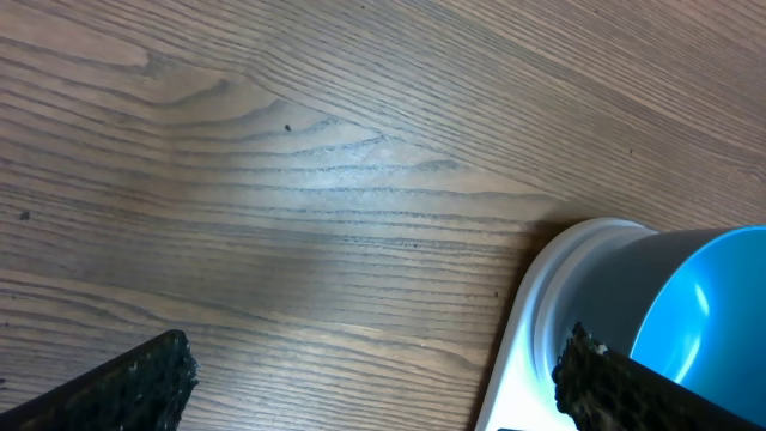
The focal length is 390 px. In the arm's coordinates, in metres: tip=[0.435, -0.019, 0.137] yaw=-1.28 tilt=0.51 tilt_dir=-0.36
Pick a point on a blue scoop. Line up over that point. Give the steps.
Blue scoop: pixel (700, 340)
Spot straight below the gripper: (304, 260)
Gap right in the picture ≈ 0.271 m
Gap up in the picture ≈ -0.062 m
Picture right, in the arm's axes = (cos(yaw), sin(yaw)) = (cos(-1.28), sin(-1.28)) = (0.287, -0.958)
Picture up, in the arm's axes = (-sin(yaw), cos(yaw)) = (0.958, 0.287)
Move = gap right × picture right + gap up × picture up = 0.271 × (0.287, -0.958) + (-0.062) × (0.958, 0.287) = (0.018, -0.277) m
Goal = tip + move = (0.435, -0.019) + (0.018, -0.277) = (0.453, -0.296) m
Length of the move = √(0.018² + (-0.277)²) = 0.278 m
Lined up before the move (within 0.02 m)? 0.278 ≥ 0.02, so no
